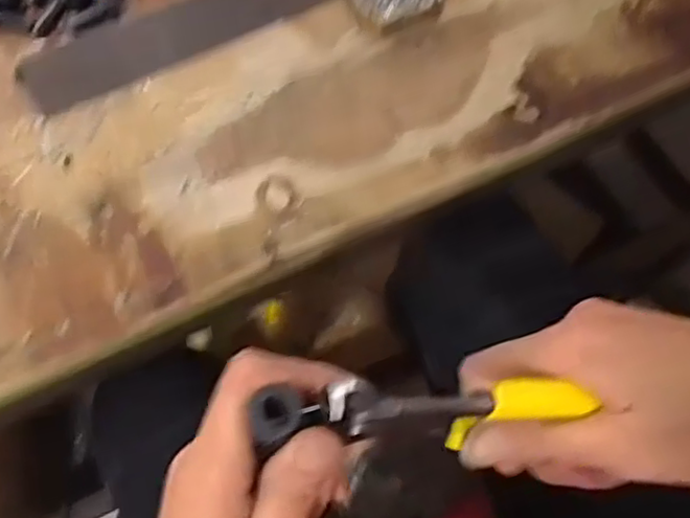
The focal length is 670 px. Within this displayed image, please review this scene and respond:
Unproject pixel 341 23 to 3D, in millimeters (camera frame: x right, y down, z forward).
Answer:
(-3, -162, 459)

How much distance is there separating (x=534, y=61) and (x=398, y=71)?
0.285ft

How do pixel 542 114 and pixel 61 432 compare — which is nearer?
pixel 542 114

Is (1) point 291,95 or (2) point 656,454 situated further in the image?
(1) point 291,95

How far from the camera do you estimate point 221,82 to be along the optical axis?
1.450ft

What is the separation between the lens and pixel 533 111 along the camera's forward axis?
426 millimetres

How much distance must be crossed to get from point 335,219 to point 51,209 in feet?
0.58

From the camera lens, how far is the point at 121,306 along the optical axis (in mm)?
386

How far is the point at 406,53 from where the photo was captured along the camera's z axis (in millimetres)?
448

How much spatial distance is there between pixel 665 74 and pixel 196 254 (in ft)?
1.01

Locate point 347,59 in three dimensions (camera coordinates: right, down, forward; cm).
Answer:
(0.2, -13.4, 44.8)

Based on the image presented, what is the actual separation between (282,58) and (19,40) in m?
0.19

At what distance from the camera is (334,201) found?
0.41m

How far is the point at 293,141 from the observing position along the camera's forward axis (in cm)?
42.8

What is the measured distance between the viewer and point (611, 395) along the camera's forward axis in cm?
24.5

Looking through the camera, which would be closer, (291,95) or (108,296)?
(108,296)

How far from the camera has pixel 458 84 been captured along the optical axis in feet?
1.44

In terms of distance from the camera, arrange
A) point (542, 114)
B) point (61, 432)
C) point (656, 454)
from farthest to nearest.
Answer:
point (61, 432) → point (542, 114) → point (656, 454)

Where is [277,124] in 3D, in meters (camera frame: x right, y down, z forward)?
(-0.044, -0.088, 0.433)

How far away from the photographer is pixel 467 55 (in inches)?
17.57

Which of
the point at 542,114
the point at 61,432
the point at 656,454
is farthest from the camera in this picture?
the point at 61,432

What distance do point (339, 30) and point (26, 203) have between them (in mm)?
236

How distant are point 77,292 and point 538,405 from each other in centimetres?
26.9
